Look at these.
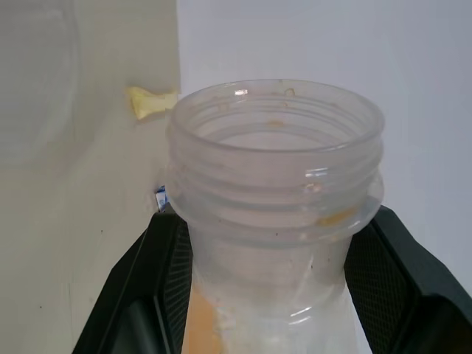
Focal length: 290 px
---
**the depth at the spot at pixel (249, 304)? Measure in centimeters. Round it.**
The spot at pixel (249, 304) sits about 9 cm away.

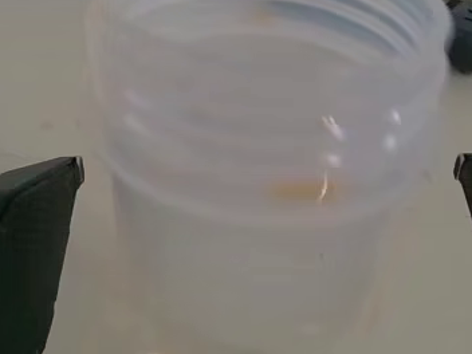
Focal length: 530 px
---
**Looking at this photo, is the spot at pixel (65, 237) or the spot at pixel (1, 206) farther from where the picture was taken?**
It would be the spot at pixel (65, 237).

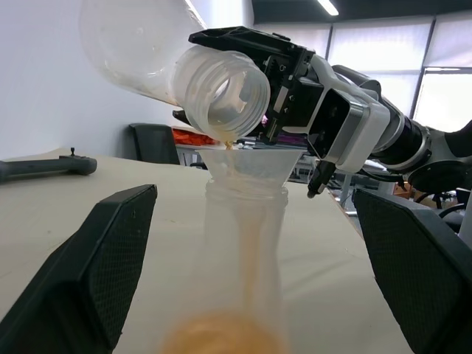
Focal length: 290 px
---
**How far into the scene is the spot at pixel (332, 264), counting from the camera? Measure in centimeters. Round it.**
Roughly 38 cm from the viewpoint.

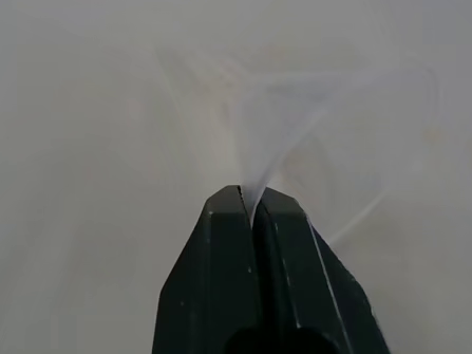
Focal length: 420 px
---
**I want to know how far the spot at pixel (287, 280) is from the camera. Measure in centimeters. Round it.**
Around 6 cm.

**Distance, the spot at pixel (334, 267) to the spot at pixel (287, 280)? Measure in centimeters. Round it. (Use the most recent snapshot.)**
Straight line: 1 cm.

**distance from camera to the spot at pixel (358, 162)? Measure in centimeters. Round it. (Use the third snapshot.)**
Its depth is about 17 cm.

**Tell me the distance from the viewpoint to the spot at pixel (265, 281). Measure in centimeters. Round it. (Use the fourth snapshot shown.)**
Somewhere near 7 cm.

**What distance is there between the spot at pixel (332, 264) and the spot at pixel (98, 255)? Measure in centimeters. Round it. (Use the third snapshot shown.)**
About 36 cm.

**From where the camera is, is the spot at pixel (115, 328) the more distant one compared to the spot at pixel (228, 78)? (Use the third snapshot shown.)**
no

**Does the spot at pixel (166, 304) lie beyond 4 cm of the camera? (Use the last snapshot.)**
yes

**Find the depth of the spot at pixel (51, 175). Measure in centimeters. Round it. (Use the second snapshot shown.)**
9 cm from the camera.

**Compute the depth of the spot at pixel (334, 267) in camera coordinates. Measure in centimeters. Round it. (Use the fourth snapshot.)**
I'd say 7 cm.

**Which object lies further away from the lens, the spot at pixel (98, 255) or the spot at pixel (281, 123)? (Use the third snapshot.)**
Looks like the spot at pixel (281, 123).

